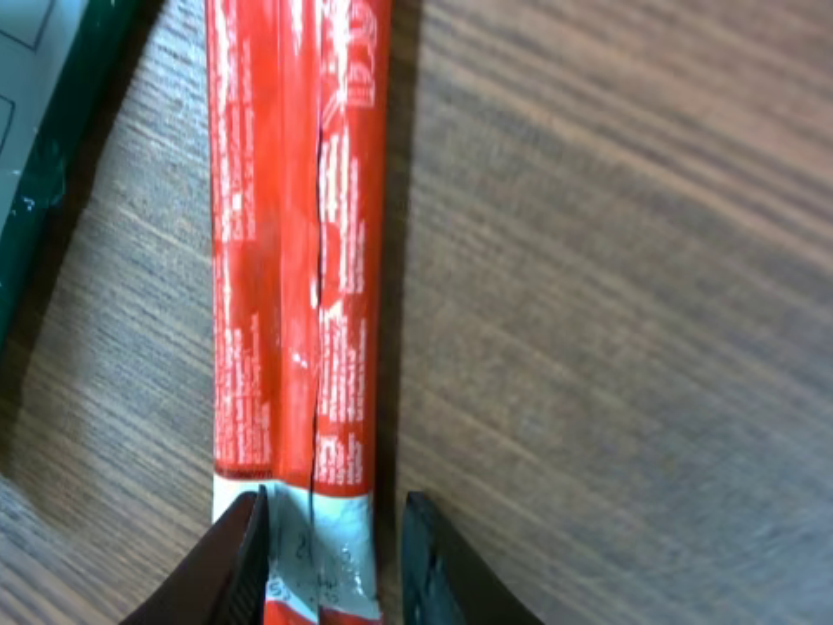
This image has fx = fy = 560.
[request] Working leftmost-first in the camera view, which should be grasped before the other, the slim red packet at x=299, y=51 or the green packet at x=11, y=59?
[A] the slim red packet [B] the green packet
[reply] B
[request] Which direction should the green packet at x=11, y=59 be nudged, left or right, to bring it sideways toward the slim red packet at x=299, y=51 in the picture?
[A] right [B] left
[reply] A
